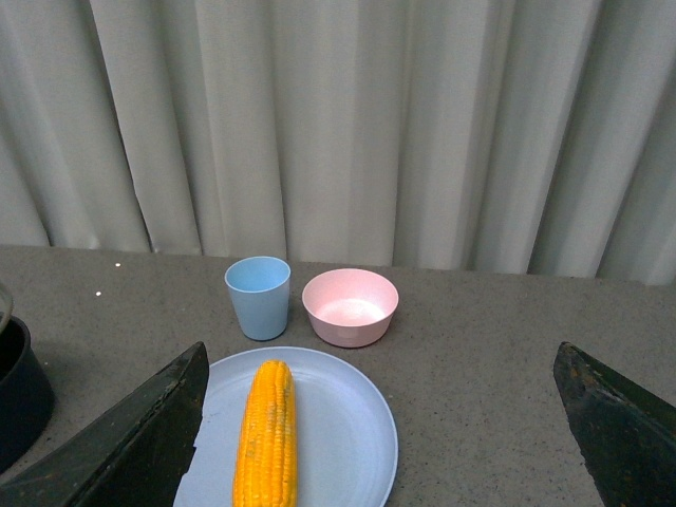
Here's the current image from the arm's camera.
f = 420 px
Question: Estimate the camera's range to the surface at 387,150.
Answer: 58.0 centimetres

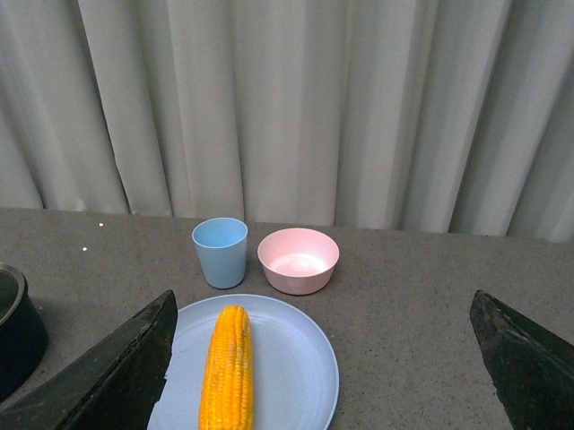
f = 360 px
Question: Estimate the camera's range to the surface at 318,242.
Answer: 56.1 centimetres

